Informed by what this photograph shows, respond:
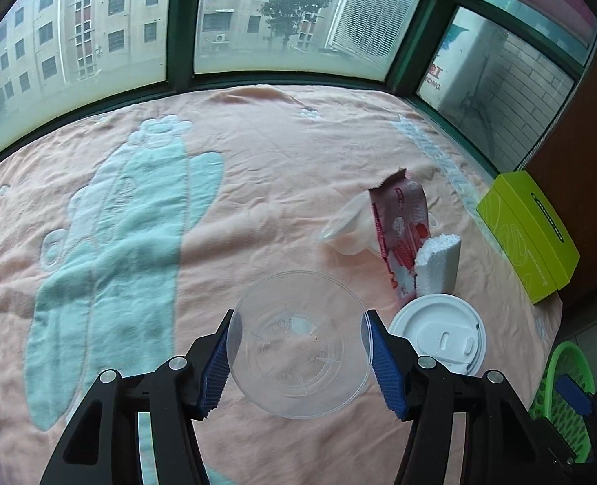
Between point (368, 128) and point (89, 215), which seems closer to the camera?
point (89, 215)

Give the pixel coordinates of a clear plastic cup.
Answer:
(299, 353)

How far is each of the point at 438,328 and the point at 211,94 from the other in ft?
1.640

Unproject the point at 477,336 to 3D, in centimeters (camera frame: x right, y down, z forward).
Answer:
(14.7, 7.5, 15.6)

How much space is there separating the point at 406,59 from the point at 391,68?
0.061 metres

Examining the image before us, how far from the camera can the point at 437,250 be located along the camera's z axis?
198 millimetres

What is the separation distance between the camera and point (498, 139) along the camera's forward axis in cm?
80.3

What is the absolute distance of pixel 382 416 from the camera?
0.163 meters

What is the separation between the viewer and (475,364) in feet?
0.490

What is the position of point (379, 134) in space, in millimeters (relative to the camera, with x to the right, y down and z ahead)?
(152, -204, 425)

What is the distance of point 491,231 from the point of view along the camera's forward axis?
13.62 inches

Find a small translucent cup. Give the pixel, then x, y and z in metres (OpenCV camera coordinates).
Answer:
(348,229), at (0.048, -0.013, 0.239)

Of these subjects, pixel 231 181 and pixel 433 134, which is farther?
pixel 433 134

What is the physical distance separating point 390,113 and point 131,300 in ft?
1.999

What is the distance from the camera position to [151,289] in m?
0.187

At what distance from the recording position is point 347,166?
0.337 metres

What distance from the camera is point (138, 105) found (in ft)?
1.121

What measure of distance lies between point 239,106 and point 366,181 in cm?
25.6
